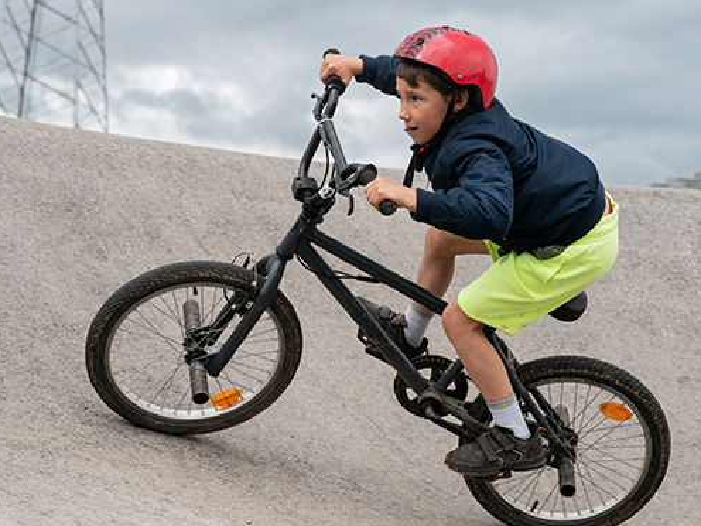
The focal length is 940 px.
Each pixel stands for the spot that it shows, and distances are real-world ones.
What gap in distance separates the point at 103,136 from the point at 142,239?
4.38ft

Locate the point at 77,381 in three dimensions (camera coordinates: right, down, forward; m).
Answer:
(-1.28, 0.55, 4.60)

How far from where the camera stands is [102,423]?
4.19 meters

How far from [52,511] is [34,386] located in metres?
1.30

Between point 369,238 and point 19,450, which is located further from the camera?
point 369,238

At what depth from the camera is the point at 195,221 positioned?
644cm

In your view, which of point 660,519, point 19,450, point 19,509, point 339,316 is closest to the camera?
point 19,509

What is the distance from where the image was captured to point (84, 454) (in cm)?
385

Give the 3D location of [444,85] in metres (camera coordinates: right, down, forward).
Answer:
(0.35, -0.66, 3.47)

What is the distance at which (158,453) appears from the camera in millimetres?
3988

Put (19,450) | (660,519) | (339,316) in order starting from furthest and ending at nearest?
1. (339,316)
2. (660,519)
3. (19,450)

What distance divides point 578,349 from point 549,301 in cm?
242

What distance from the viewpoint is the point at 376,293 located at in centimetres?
639

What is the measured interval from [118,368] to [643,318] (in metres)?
3.59

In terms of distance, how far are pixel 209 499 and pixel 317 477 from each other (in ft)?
2.31

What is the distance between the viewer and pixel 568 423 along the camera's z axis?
13.2ft

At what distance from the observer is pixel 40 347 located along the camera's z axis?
4.82 m

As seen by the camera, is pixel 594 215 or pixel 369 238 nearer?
pixel 594 215

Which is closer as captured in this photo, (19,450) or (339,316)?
(19,450)

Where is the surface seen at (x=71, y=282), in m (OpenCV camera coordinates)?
(-1.57, 0.10, 5.52)

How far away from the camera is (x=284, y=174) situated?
7254 mm

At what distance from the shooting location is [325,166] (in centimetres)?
374

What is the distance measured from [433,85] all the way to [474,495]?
1868 mm
